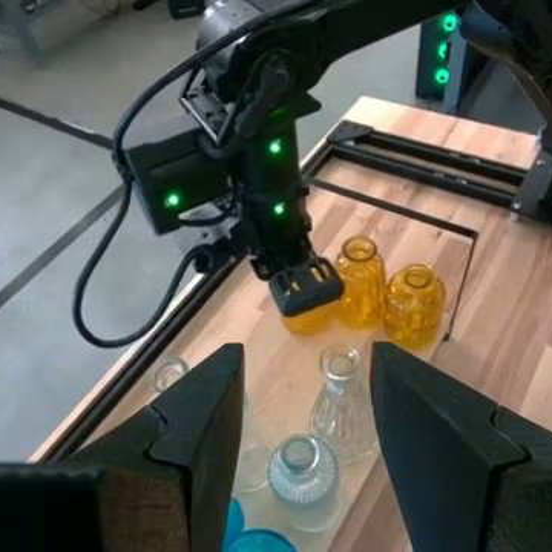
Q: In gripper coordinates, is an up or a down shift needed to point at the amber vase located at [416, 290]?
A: Down.
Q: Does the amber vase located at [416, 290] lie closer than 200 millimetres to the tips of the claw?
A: No.
